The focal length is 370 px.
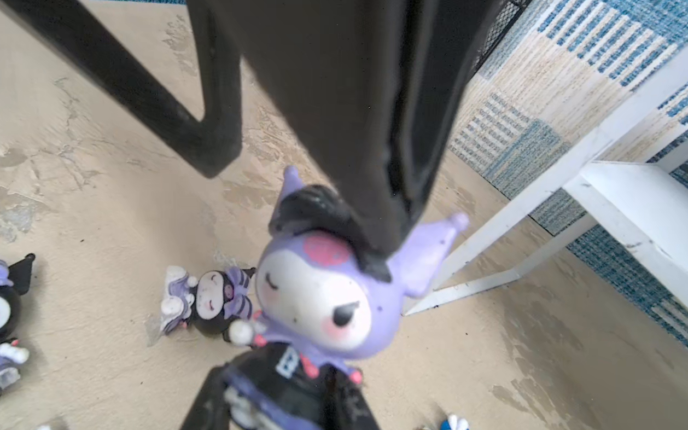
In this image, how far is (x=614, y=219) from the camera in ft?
0.733

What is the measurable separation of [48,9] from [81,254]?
19.5 centimetres

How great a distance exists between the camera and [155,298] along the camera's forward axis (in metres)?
0.221

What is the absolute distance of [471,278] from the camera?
0.419 meters

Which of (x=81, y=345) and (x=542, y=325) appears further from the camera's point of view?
(x=542, y=325)

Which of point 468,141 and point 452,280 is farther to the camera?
point 468,141

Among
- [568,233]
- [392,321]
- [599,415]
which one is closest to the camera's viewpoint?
[392,321]

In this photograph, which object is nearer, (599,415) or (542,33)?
(599,415)

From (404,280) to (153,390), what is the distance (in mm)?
169

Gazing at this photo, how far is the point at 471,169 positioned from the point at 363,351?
1.864 ft

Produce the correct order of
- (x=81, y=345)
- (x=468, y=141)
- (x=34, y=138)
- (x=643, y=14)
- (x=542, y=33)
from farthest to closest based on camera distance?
(x=468, y=141) > (x=542, y=33) > (x=643, y=14) > (x=34, y=138) > (x=81, y=345)

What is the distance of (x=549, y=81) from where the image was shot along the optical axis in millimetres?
569

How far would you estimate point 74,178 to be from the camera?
23.7cm

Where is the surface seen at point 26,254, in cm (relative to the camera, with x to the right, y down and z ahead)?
(-18.7, 2.3, 19.2)

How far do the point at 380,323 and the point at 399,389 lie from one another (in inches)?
8.65

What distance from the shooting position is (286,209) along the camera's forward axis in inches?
3.65

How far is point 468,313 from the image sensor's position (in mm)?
381

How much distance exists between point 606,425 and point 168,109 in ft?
1.455

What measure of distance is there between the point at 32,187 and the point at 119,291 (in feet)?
0.308

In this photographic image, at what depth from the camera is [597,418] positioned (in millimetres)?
382

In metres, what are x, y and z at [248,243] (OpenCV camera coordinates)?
(-0.077, 0.021, 0.288)

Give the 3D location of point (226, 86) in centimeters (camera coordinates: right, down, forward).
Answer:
(-3.3, -3.4, 9.8)

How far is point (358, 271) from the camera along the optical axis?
0.084m
